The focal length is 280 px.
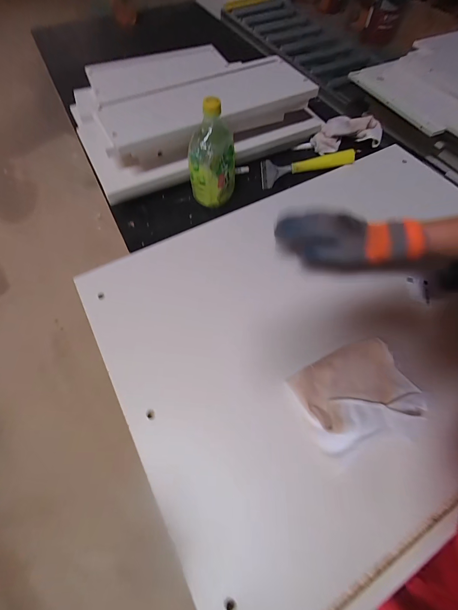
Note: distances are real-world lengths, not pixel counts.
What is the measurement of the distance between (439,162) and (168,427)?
1.754 metres

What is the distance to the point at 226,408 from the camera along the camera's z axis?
404mm

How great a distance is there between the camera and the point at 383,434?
0.352 metres

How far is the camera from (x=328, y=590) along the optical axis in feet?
1.012

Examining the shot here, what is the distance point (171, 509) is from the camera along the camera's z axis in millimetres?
338

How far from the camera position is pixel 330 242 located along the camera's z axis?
429 millimetres

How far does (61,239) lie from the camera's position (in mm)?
1515

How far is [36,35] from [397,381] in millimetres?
1573

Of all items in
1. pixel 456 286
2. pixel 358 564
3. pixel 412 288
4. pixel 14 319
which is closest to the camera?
pixel 358 564

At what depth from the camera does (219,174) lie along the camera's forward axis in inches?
21.20

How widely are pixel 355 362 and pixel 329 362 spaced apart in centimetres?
3.9

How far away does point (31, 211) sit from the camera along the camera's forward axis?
1463mm

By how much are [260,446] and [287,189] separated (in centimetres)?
51.2

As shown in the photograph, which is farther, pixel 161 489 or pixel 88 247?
pixel 88 247

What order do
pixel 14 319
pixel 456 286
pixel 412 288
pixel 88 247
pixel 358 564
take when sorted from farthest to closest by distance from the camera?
pixel 88 247 → pixel 14 319 → pixel 412 288 → pixel 456 286 → pixel 358 564

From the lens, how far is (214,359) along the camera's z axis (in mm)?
453

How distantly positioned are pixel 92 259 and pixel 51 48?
2.971 feet

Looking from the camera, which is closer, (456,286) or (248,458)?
(248,458)

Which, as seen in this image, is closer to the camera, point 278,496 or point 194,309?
point 278,496

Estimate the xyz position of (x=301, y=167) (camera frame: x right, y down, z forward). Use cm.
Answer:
(16.9, -32.3, 64.8)

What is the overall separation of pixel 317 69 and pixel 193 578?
2.834 meters

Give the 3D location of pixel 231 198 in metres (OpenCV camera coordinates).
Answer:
(0.005, -0.237, 0.617)

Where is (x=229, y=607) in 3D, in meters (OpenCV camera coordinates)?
(0.001, 0.326, 0.298)
